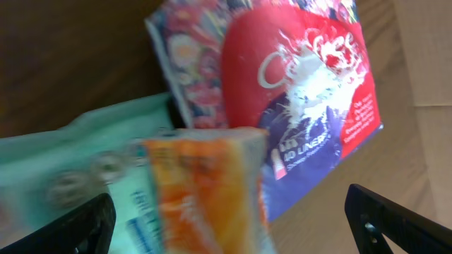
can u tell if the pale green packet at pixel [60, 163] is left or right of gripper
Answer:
left
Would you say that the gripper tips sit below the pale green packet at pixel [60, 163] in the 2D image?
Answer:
yes
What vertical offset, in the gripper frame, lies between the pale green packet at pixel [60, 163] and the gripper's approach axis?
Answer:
1.5 cm up
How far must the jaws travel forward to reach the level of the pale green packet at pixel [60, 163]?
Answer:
1.2 cm
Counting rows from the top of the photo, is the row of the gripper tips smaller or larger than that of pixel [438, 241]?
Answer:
smaller
